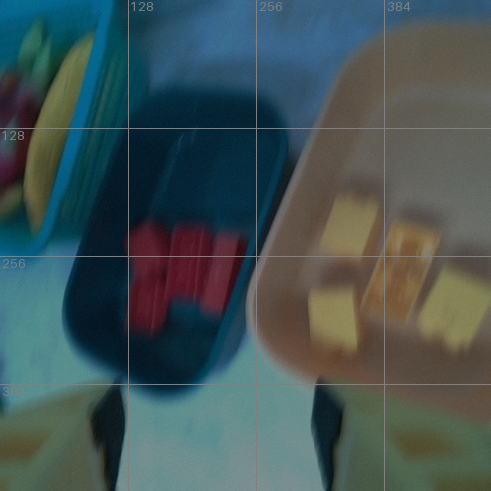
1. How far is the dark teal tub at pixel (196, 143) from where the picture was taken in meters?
0.399m
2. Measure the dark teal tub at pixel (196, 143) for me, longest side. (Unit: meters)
0.243m
